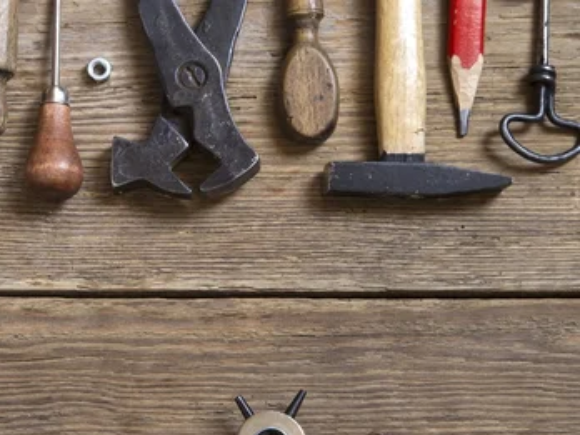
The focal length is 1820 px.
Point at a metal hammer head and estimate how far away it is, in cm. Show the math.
Pixel: (407, 179)
Edge pixels: (324, 177), (510, 182)
Size in the image = √((510 − 324)² + (182 − 177)²) = 186 px
Actual size ≈ 8.4 cm
Distance = focal length × actual size / size in the image = 1820 × 8.4 / 186 = 82.2 cm
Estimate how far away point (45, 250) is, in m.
0.838
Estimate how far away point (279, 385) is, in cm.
82.7
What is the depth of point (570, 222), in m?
0.837
